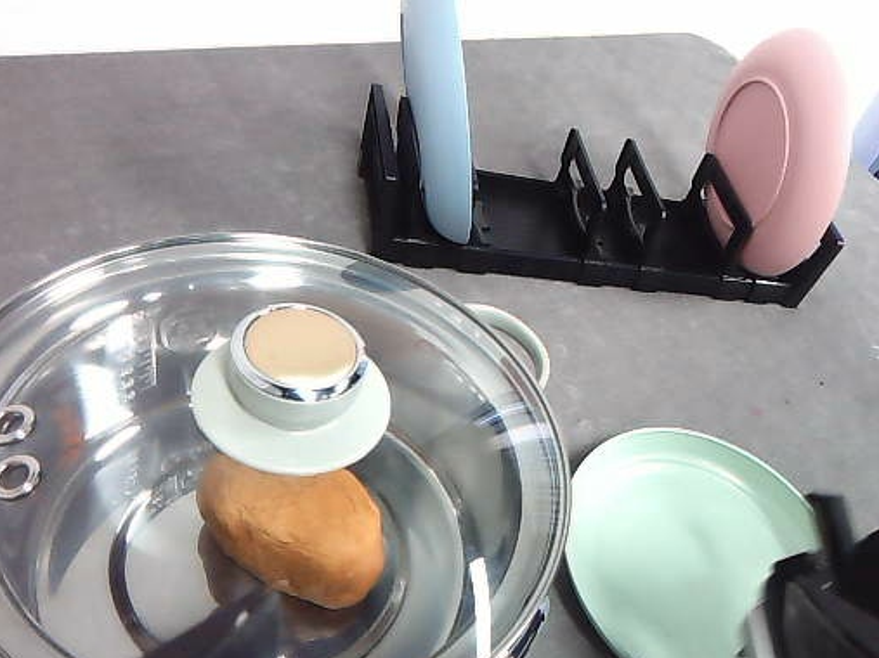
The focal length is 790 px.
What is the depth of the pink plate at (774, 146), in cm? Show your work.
Real size ≈ 19.5 cm
Edge pixels: (778, 33), (778, 274)
Size in pixels = 274 - 33 = 241 px
Depth = focal length · real size / size in pixels = 790 · 19.5 / 241 = 63.9 cm
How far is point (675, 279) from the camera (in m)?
0.704
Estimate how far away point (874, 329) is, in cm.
78.5
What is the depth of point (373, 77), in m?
0.785
